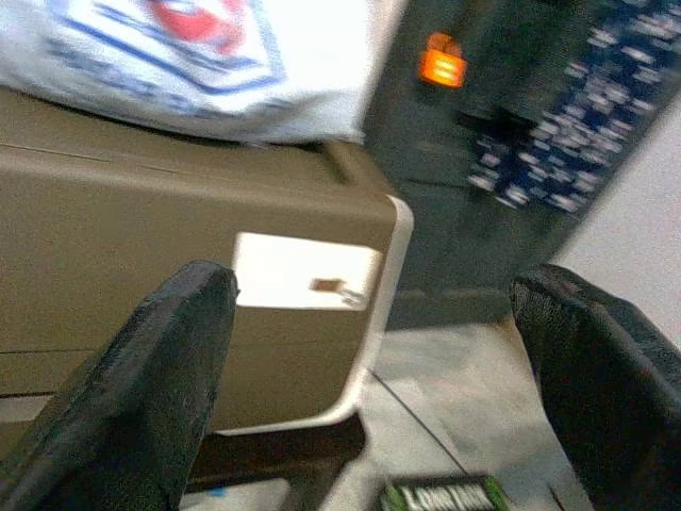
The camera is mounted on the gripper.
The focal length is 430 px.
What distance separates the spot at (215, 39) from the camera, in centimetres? 27.9 centimetres
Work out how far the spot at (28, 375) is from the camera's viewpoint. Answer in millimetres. 251 millimetres
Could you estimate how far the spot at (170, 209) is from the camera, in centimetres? 24.5 centimetres
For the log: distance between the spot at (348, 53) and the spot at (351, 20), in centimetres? 2.5 centimetres
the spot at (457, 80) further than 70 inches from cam No
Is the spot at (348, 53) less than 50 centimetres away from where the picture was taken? Yes
